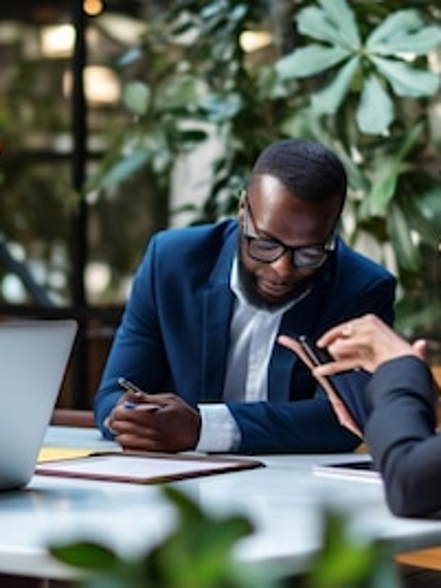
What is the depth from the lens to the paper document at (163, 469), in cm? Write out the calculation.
Opposite edges: (40, 462), (251, 469)
True size parallel to the image plane ≈ 33.0 cm
Size in the image = √((251 − 40)² + (469 − 462)²) = 211 px
Focal length ≈ 2110 px
Depth = focal length × true size ÷ size in the image = 2110 × 33.0 ÷ 211 = 330.0 cm
